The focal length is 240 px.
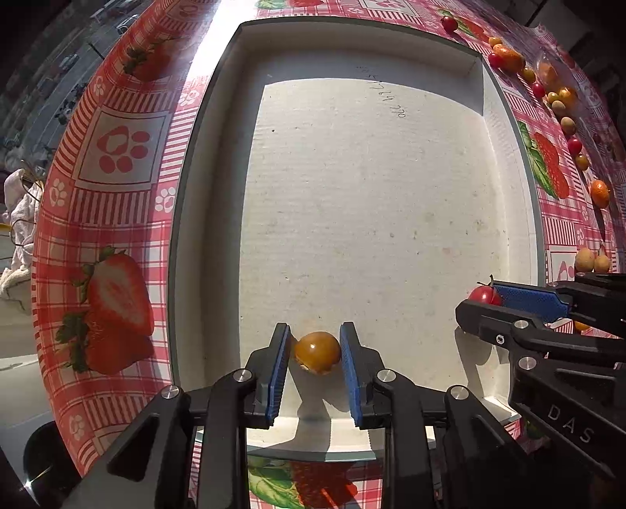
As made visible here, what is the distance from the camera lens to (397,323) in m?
0.127

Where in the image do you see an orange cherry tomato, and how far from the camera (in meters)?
[318,351], 0.110 meters

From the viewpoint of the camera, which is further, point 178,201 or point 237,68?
point 237,68

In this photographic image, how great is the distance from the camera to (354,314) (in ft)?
0.419

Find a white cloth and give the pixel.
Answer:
(20, 219)

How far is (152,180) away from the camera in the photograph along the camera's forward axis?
134 millimetres

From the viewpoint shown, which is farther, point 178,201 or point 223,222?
point 223,222

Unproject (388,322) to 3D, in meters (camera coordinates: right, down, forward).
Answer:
(0.040, 0.031, 0.127)

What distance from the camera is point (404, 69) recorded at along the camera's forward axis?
137 mm

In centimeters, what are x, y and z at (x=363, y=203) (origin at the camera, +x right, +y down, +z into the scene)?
(2.7, -3.6, 13.1)

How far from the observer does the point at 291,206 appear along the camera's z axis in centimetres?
13.1

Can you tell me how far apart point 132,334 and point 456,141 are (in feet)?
0.853

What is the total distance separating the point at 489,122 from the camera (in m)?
0.135

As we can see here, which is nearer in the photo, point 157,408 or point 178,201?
point 157,408

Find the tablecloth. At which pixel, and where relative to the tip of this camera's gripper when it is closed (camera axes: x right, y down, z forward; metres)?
(117, 188), offset (-0.141, -0.091, -0.008)

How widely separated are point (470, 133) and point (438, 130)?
0.104 feet

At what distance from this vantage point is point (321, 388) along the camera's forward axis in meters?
0.126

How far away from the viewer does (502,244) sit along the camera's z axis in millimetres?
131

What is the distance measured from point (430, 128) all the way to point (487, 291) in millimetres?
114

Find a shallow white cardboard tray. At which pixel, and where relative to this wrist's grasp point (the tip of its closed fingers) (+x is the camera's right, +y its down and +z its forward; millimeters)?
[219, 165], offset (-59, -98, 0)

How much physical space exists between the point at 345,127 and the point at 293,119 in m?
0.034
